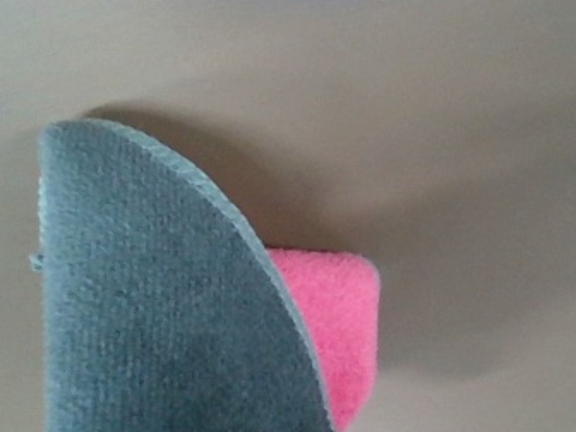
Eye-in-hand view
Quick one: pixel <23, 93> nearer the lens than the cloth near <170, 357>?
Answer:
no
distance from camera to pixel <525, 357>? No need to be exact.
Answer:
about 253 millimetres
Tell me if pixel <83, 151> is farther away than pixel <570, 266>.
Answer:
no
